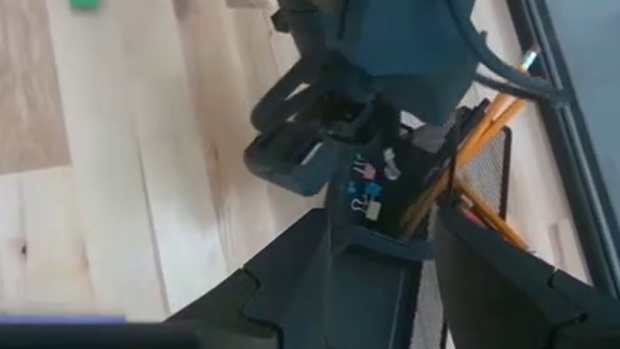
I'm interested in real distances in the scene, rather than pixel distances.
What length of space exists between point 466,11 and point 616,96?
2322mm

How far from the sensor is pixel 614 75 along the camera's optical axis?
210.5cm

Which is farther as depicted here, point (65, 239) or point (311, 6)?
point (65, 239)

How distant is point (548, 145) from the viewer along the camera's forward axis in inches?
21.37

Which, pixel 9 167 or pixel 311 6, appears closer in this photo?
pixel 311 6

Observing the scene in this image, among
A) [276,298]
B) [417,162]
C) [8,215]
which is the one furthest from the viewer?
[417,162]

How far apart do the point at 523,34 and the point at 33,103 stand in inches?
20.08

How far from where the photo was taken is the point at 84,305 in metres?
0.317

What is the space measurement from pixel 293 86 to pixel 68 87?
0.165m

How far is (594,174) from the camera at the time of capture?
1.881 metres

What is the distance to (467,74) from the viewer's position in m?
0.241

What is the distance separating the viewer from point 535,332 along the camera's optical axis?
63 mm

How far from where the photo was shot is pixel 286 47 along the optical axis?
0.417 metres

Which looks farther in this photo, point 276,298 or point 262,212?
point 262,212

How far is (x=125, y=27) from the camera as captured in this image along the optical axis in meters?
0.361

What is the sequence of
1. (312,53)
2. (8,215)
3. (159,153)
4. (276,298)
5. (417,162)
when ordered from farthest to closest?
(417,162) → (159,153) → (8,215) → (312,53) → (276,298)

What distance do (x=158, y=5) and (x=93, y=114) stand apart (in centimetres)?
10.2

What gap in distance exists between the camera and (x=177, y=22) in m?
0.378

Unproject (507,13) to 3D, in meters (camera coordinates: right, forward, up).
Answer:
(0.240, 0.557, 0.195)

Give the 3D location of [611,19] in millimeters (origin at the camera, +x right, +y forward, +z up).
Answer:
(1477, 2199, 754)

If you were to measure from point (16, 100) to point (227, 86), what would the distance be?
14.4cm

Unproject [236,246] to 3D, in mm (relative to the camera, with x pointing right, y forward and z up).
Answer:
(-54, 366, -53)
